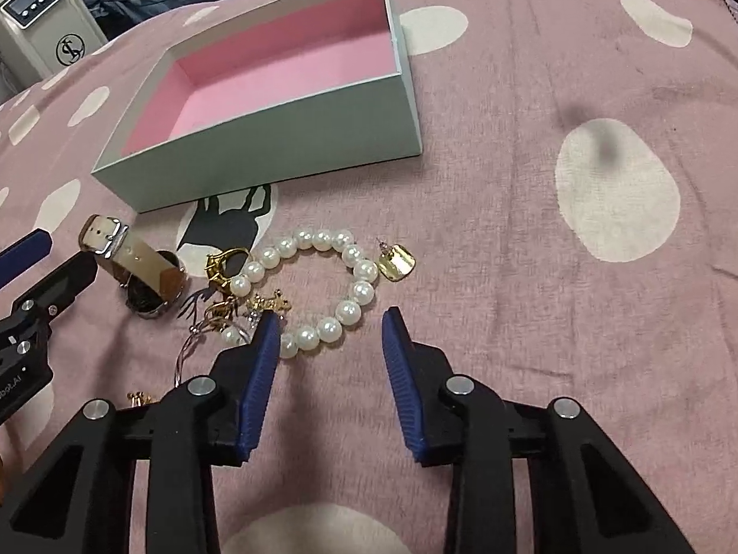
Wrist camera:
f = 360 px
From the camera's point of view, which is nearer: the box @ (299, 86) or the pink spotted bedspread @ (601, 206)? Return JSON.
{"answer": "pink spotted bedspread"}
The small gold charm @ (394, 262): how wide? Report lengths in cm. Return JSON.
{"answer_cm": 1.5}
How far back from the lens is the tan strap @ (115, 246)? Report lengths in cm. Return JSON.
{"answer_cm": 14.3}
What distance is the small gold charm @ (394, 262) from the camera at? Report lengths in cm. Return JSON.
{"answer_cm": 14.3}
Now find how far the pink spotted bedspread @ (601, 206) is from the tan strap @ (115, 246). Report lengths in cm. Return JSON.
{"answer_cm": 21.0}
